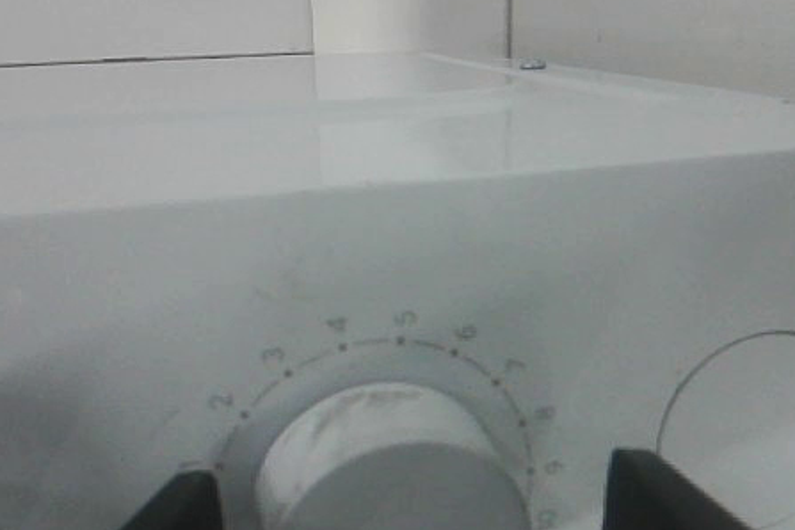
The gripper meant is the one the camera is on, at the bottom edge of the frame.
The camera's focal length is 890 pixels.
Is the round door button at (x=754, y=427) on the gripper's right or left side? Right for the round door button at (x=754, y=427).
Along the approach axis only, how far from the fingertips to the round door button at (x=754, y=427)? Looks like 0.9 in.
